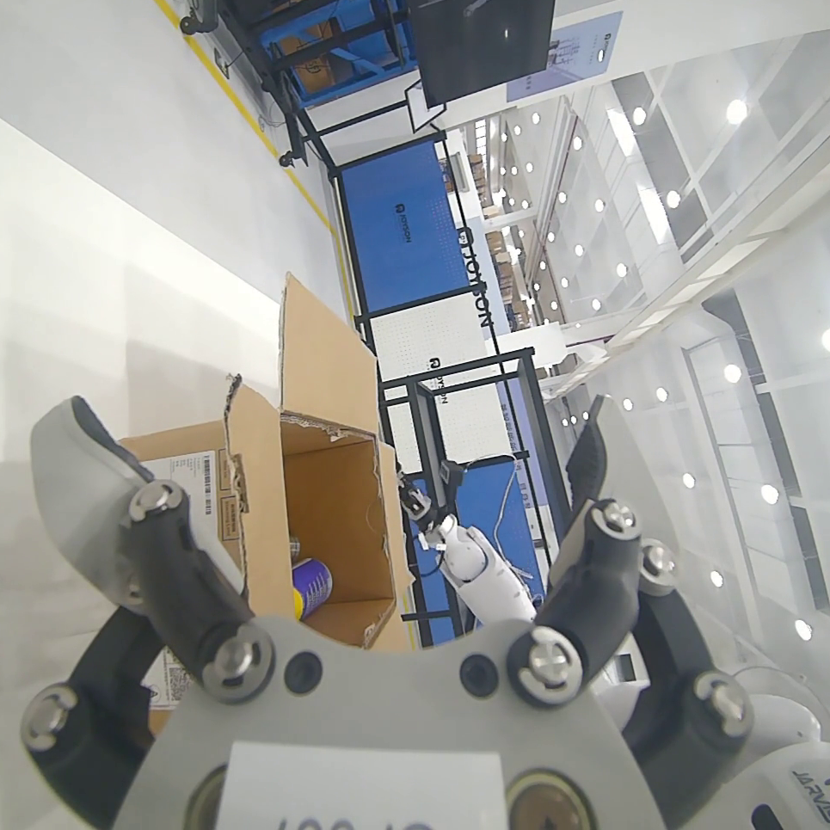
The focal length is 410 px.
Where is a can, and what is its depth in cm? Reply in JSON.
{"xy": [312, 585], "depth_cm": 51.6}
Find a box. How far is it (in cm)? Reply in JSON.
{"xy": [312, 505], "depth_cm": 60.6}
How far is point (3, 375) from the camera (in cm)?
28.0
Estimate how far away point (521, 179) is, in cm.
568.2
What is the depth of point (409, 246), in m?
3.574
